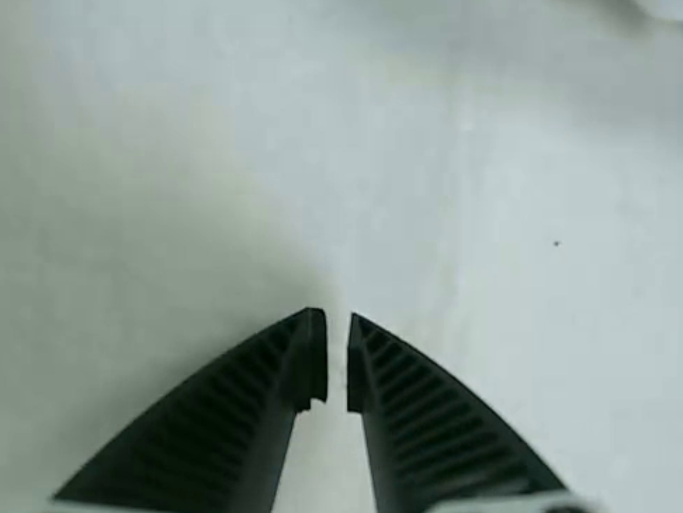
sensor-to-spot at 205,163 distance ... 5.5 inches
depth to the spot at 225,301 ... 5.7 inches
real distance the spot at 155,270 to the spot at 93,63 ... 1.8 inches
lens-to-spot at 93,63 distance ... 5.3 inches
the spot at 155,270 distance from viewpoint ... 5.5 inches
depth at the spot at 423,274 ... 6.2 inches
point-to-point distance the spot at 440,196–the spot at 225,301 ... 2.3 inches
